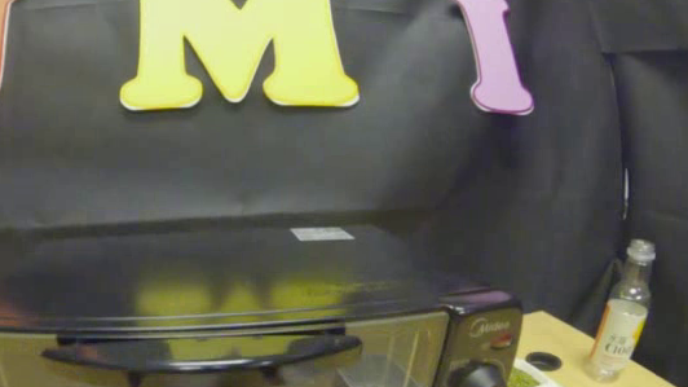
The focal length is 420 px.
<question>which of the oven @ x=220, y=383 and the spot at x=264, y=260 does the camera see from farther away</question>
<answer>the spot at x=264, y=260</answer>
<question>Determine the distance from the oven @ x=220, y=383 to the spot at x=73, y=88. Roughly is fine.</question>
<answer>516 mm</answer>
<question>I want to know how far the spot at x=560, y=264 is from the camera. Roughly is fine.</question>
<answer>823 mm</answer>
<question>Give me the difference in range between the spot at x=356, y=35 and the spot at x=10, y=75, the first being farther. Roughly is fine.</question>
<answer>210 mm</answer>
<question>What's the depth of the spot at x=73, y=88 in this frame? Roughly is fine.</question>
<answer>461 mm</answer>
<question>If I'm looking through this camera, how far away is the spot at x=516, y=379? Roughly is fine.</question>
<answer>402 mm</answer>
